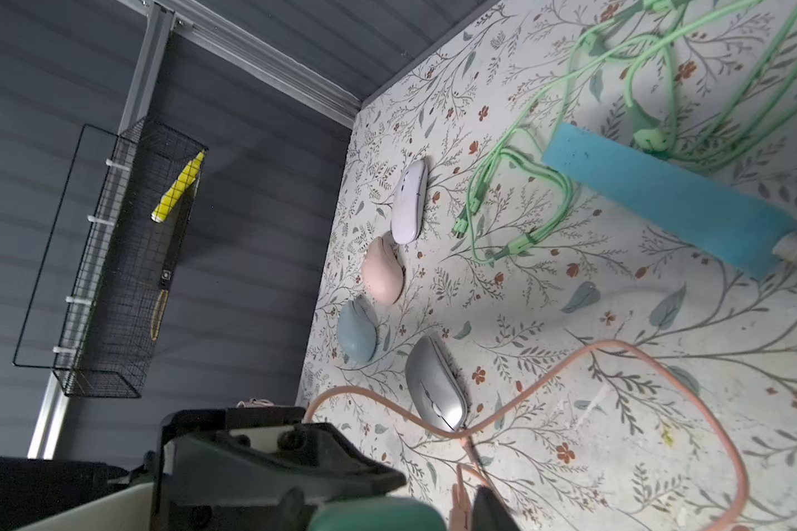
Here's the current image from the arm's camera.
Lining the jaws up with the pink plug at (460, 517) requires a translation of 62 millimeters to the right and 247 millimeters down.
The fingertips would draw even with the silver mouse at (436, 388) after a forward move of 252 millimeters.
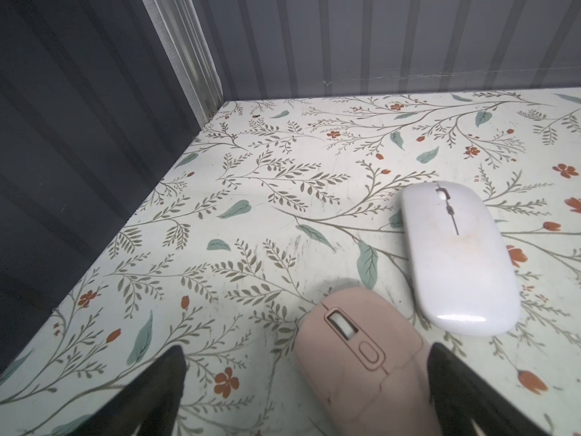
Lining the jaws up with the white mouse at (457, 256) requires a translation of 93 millimeters to the right and 1 millimeter up.
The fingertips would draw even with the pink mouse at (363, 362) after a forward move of 8 millimeters.
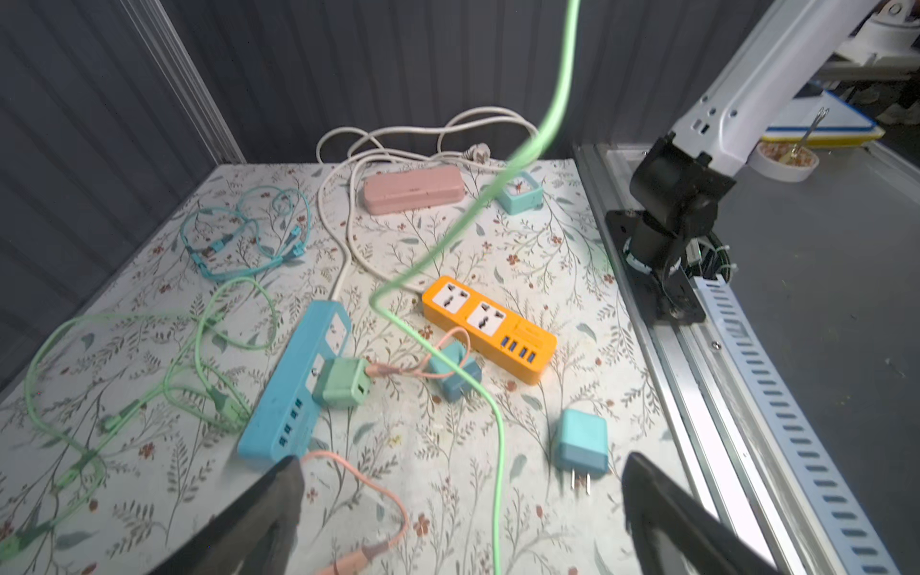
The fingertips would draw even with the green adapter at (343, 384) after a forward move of 172 millimeters.
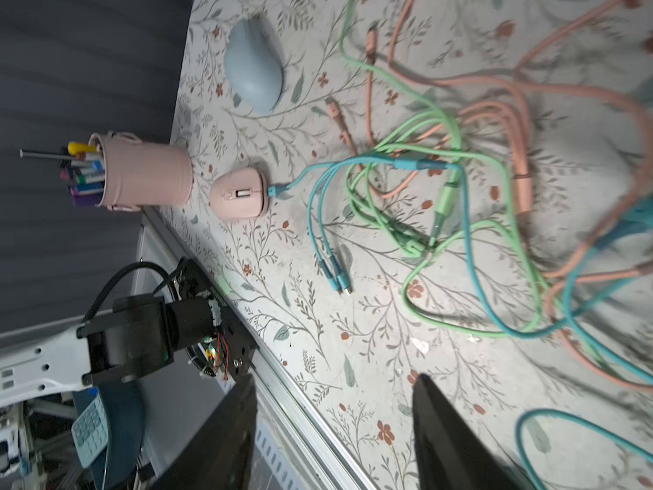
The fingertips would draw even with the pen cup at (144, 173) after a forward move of 344 millimeters.
